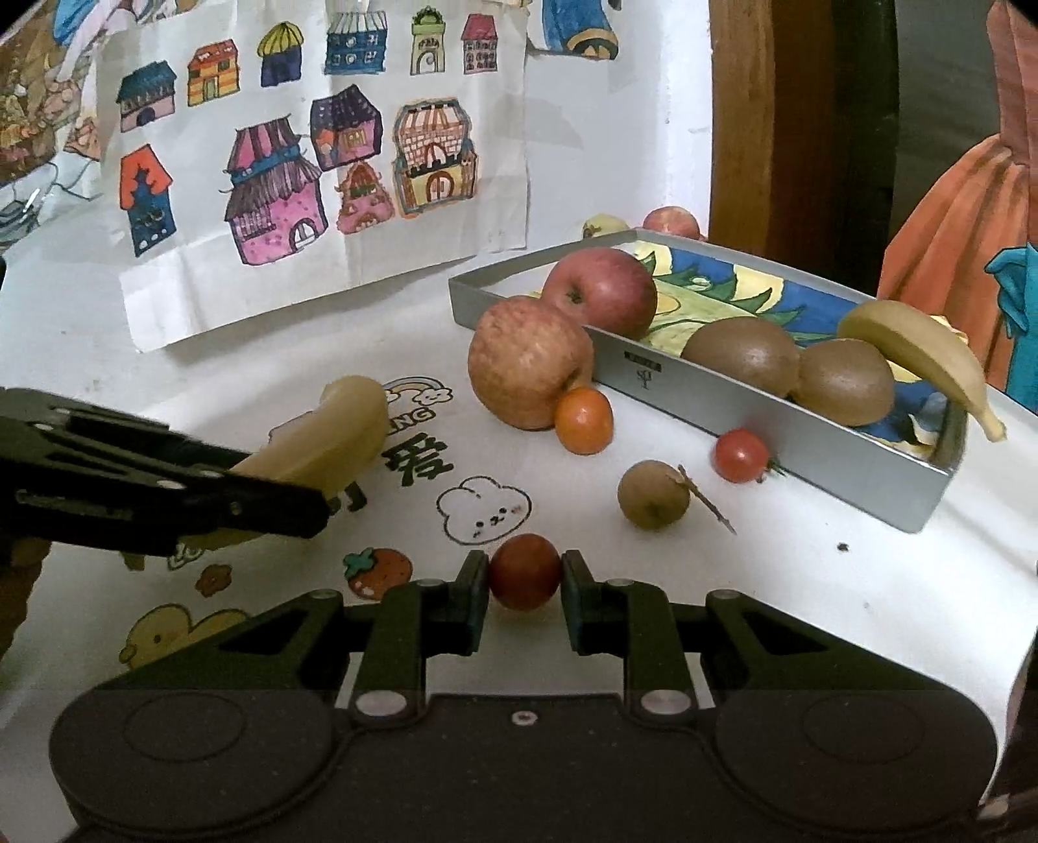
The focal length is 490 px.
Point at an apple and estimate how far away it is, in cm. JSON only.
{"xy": [527, 352], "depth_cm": 21.9}
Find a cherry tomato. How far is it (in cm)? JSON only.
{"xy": [740, 458], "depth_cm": 20.5}
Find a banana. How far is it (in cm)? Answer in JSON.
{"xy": [325, 446], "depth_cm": 17.9}
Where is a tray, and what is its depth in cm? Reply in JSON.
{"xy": [899, 487], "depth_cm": 16.4}
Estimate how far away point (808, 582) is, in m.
0.16
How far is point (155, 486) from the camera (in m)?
0.10
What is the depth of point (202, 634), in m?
0.15
